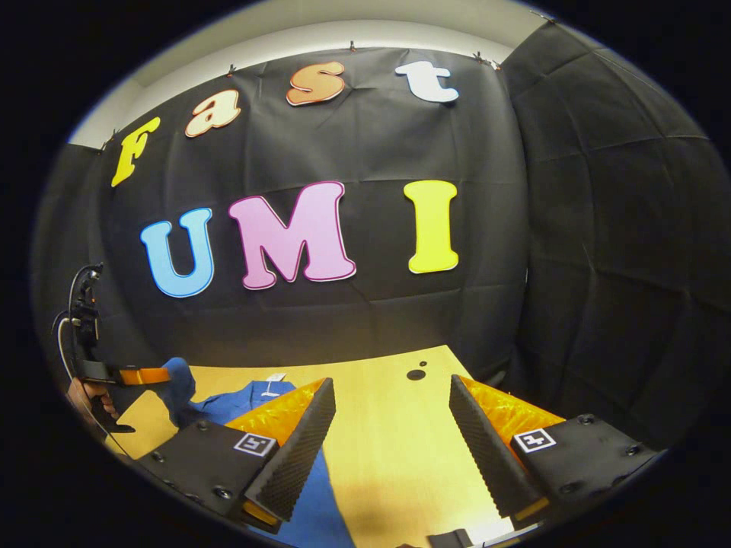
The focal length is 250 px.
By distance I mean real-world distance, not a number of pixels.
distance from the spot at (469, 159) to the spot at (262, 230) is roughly 67.6 cm
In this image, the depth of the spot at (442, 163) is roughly 63.7 cm.
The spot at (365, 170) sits 63.0 cm from the camera.
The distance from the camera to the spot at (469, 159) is 63.7 cm.
